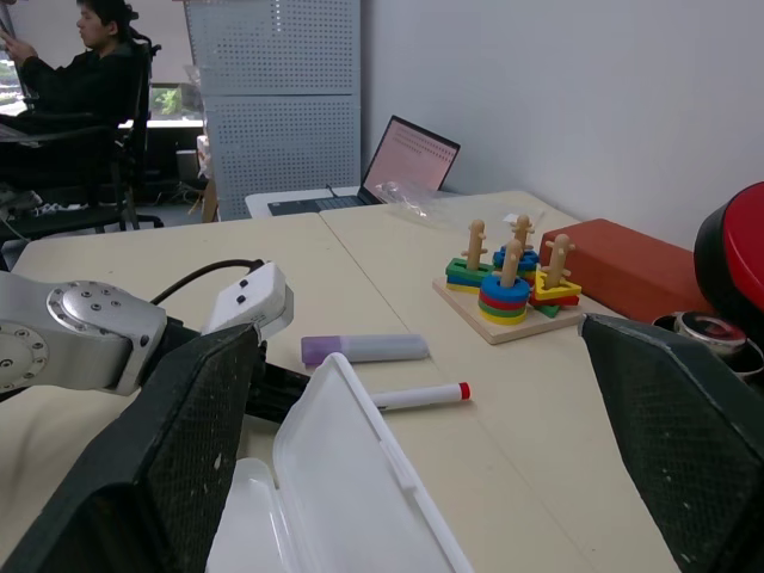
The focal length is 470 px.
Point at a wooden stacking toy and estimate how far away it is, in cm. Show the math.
Location: (505, 293)
Opposite edges: (499, 324), (514, 239)
Size in pixels = √((514 - 499)² + (324 - 239)²) = 86 px
Actual size ≈ 8.5 cm
Distance from the camera = focal length · actual size / size in pixels = 470 · 8.5 / 86 = 46.5 cm
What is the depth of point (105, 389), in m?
0.290
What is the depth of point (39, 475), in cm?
30.2
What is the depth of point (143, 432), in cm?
6.1
